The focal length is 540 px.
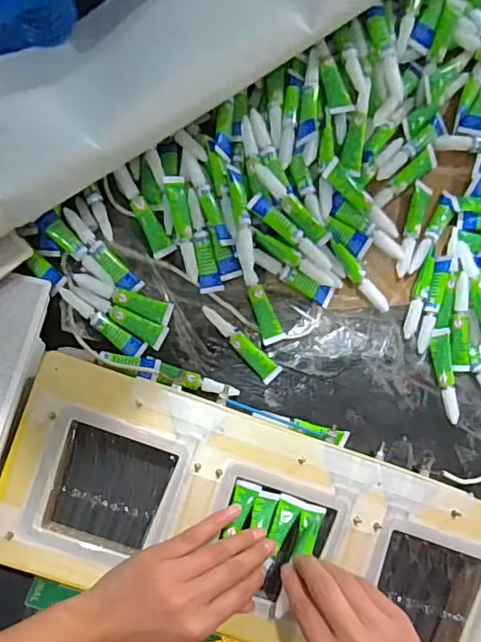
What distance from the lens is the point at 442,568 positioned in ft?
1.364

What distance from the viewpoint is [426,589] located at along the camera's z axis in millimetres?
411

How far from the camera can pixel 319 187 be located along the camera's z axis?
1.584 feet

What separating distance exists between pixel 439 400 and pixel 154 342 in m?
0.256

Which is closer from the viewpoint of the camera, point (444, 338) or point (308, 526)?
point (308, 526)

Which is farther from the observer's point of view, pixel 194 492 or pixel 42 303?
pixel 42 303

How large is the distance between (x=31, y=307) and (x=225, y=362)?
16.4 cm

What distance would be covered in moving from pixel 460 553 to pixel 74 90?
44.9cm

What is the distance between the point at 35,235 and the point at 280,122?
219mm

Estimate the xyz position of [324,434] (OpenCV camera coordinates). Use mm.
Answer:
(69, 100, 444)

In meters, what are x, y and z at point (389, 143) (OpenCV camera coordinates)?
(0.123, -0.136, 0.507)

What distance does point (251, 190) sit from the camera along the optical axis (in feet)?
1.569

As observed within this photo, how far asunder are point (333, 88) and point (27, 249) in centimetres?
28.0

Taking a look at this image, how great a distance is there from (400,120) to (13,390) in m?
0.390

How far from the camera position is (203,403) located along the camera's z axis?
0.414m

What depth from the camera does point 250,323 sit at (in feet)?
1.548

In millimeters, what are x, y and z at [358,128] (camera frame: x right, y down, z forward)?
(94, -144, 494)

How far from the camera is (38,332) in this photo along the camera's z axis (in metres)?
0.434

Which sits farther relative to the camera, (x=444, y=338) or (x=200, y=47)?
(x=444, y=338)

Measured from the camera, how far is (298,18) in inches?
17.79

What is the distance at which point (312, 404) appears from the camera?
465mm
